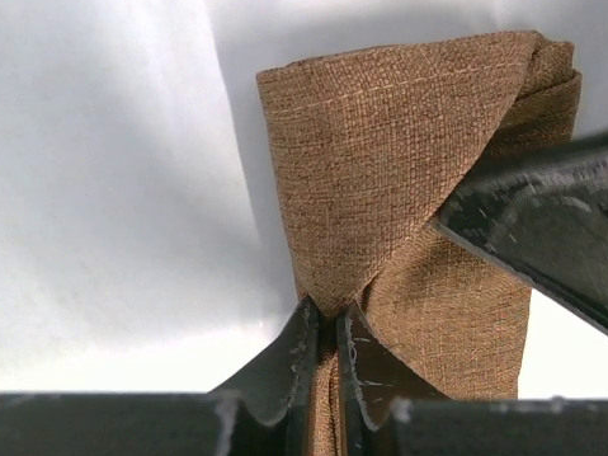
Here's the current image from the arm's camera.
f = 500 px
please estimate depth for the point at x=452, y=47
About 12.0 cm.

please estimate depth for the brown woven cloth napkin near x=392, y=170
About 12.1 cm.

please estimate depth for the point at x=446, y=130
About 11.9 cm.

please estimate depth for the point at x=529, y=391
About 20.8 cm.

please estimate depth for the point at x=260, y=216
About 13.6 cm.

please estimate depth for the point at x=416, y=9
About 12.6 cm.

